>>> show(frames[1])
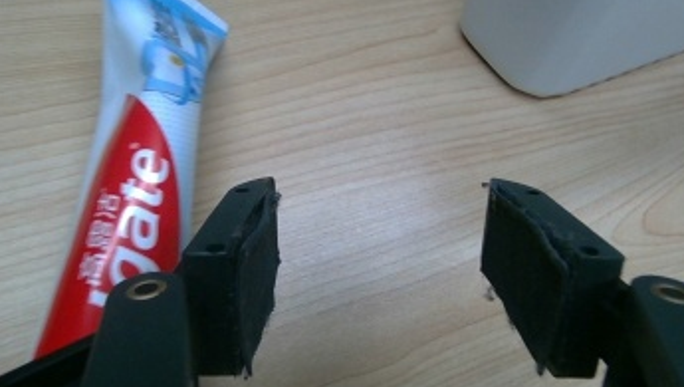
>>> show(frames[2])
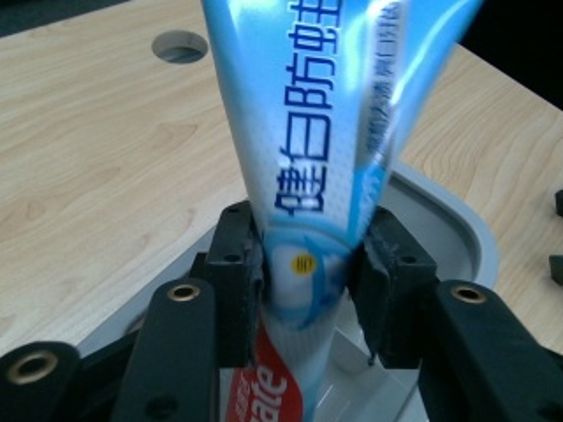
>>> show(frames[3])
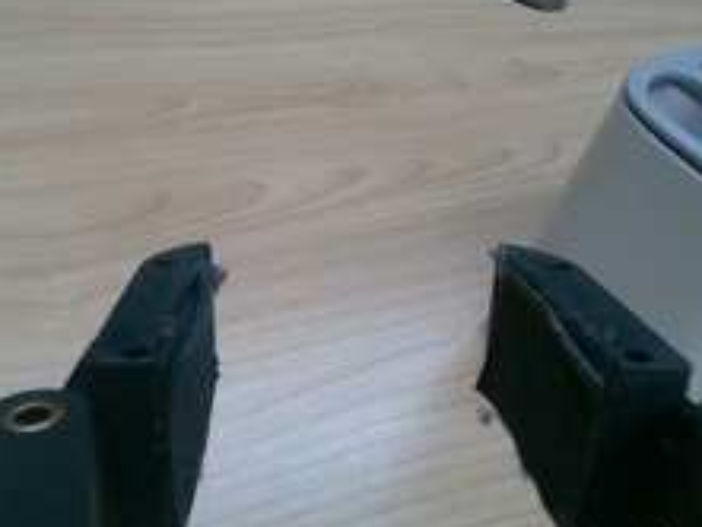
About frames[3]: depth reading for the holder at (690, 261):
0.191 metres.
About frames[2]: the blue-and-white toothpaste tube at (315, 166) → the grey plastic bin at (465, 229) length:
0.078 metres.
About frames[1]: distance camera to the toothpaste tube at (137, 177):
0.118 metres.
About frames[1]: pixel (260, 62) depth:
0.200 metres.
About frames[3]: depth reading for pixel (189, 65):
0.345 metres.
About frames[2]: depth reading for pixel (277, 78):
0.077 metres.
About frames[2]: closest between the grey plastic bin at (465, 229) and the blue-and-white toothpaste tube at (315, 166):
The blue-and-white toothpaste tube.
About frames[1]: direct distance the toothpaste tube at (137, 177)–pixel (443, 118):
0.128 metres.
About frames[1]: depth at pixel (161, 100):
0.133 metres.
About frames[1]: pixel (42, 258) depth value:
0.144 metres.
